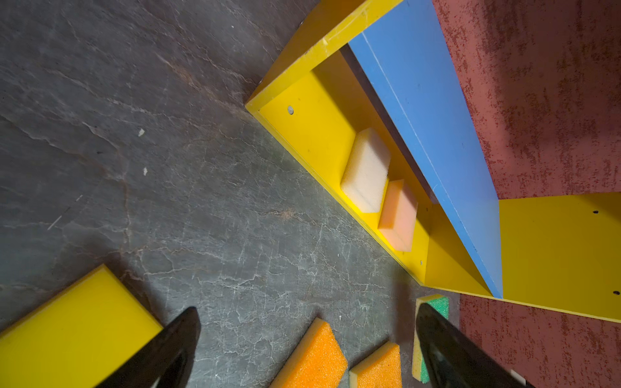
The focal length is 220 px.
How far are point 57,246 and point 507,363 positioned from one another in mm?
939

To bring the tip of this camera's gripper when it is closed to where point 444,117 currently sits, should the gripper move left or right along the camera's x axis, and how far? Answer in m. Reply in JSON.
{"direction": "right", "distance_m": 0.158}

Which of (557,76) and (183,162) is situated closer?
(183,162)

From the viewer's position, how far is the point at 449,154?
0.250 meters

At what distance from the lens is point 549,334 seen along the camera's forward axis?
57.8 cm

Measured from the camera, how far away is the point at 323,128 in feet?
1.005

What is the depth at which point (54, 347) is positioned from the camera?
11.6 centimetres

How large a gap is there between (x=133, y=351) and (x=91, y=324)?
0.097 feet

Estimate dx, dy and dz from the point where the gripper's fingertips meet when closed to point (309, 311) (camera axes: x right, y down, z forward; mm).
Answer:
(2, 88, 178)

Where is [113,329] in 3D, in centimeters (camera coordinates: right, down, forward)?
(-11.9, 7.8, 13.3)

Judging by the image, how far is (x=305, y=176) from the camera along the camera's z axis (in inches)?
11.46

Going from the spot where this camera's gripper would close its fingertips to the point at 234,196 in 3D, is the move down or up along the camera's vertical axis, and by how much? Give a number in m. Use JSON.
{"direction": "up", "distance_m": 0.048}

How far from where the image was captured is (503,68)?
387 mm

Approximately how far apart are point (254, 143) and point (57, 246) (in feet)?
0.546

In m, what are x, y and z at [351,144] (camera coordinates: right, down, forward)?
(0.069, -0.072, 0.350)

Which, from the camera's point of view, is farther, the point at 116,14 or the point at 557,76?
the point at 557,76

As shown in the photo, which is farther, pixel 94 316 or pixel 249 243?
pixel 249 243

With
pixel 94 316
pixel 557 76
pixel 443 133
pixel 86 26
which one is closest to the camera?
pixel 94 316

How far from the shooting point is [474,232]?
0.300 m

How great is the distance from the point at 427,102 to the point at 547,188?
607 millimetres

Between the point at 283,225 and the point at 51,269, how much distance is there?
7.05 inches

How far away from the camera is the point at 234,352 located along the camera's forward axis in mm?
206

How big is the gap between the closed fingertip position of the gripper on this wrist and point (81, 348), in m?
0.134

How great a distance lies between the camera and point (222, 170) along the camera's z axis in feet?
0.708

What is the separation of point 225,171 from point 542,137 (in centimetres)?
63.2

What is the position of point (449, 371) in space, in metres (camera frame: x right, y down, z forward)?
(0.051, 0.060, 0.078)

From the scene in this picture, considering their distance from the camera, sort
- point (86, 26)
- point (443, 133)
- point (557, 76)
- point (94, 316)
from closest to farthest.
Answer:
point (94, 316) < point (86, 26) < point (443, 133) < point (557, 76)
